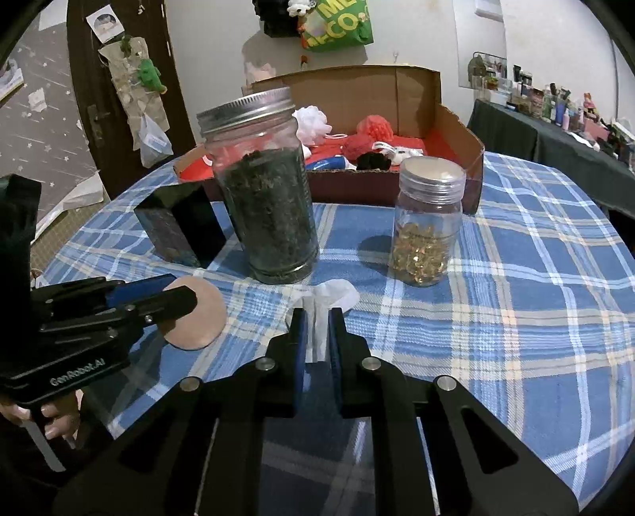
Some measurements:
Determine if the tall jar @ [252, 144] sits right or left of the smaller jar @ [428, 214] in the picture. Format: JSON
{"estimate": "left"}

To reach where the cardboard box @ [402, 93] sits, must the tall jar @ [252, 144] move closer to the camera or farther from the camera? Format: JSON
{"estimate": "farther"}

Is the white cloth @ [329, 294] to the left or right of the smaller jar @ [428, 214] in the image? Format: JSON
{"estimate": "left"}

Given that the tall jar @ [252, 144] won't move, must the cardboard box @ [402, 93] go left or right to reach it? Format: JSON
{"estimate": "left"}

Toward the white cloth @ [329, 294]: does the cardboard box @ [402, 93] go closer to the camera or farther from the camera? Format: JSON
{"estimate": "closer"}

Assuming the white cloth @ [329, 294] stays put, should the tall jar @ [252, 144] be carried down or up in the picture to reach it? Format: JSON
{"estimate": "down"}

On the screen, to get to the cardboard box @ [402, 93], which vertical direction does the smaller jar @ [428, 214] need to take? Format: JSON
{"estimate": "up"}

